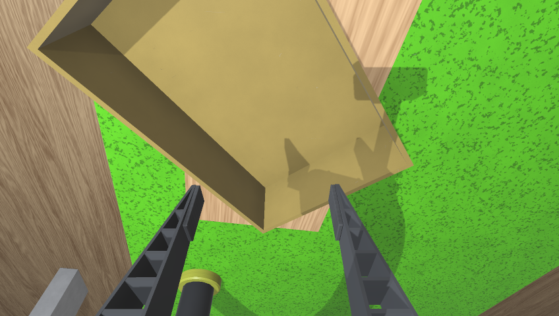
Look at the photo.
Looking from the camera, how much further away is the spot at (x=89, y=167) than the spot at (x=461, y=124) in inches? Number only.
49.5
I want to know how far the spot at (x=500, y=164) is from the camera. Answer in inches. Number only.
15.5
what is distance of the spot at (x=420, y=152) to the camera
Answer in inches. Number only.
14.8
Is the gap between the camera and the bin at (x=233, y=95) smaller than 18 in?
Yes.
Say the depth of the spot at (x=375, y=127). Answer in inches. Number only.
13.6
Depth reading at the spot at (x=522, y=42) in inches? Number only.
11.2
